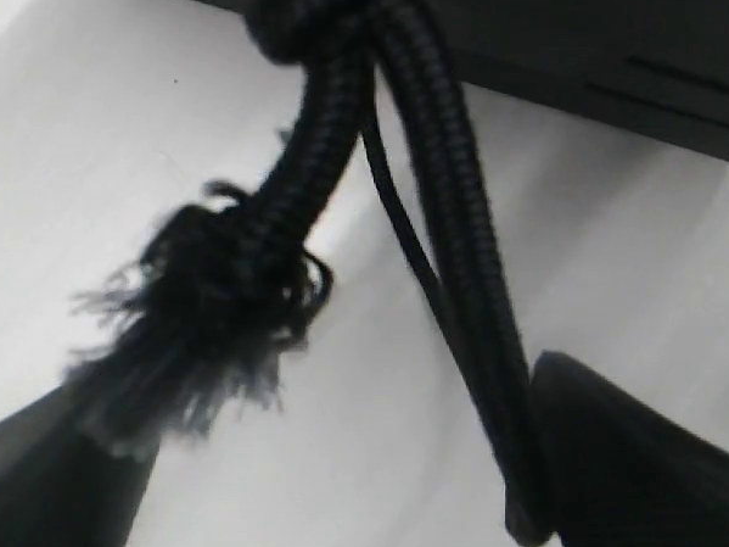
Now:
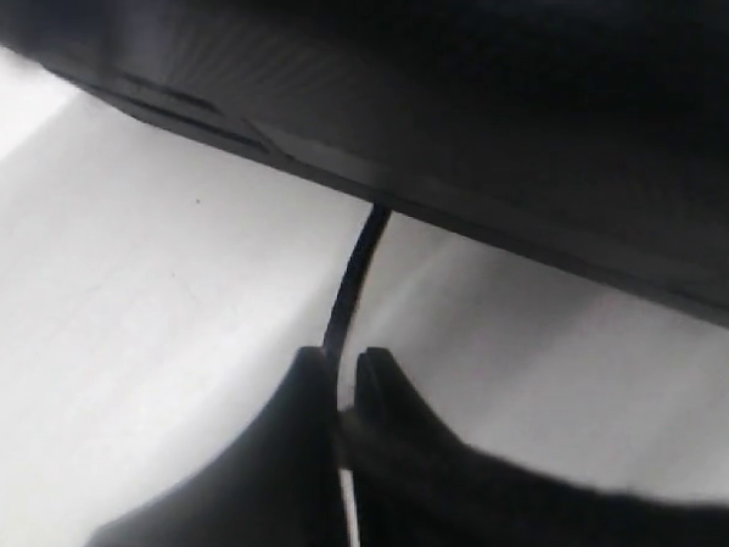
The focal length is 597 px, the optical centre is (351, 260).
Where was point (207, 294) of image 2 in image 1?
[193, 166]
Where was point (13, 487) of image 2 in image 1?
[41, 344]
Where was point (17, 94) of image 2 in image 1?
out of view
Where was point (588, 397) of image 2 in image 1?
[541, 237]
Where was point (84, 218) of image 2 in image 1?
[74, 103]
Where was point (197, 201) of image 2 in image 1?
[176, 80]
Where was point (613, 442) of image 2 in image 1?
[564, 274]
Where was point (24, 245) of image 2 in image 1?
[23, 131]
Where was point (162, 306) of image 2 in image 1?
[153, 180]
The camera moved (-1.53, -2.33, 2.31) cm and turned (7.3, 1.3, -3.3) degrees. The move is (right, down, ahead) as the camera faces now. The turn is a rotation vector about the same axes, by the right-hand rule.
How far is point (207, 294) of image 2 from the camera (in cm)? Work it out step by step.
Same point in image 1: (193, 166)
Lens distortion: small
With the camera's turn undone = (193, 166) rotated by (-7.3, -1.3, 3.3) degrees = (184, 233)
Shift in y = 233 - 294 = -61 px
Pixels from centre = 233 - 260 = -27 px
Depth = (focal length × move down - pixels from centre × move ahead) / shift = (597 × (-2.33) - (-27) × 2.31) / (-61) = (-1391.01 - (-62.37)) / (-61) = -1328.64 / (-61) = 21.8 cm
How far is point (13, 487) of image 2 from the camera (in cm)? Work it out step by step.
Same point in image 1: (41, 344)
Lens distortion: small
With the camera's turn undone = (41, 344) rotated by (-7.3, -1.3, 3.3) degrees = (9, 406)
Shift in y = 406 - 487 = -81 px
Pixels from centre = 406 - 260 = 146 px
Depth = (focal length × move down - pixels from centre × move ahead) / shift = (597 × (-2.33) - 146 × 2.31) / (-81) = (-1391.01 - 337.26) / (-81) = -1728.27 / (-81) = 21.3 cm
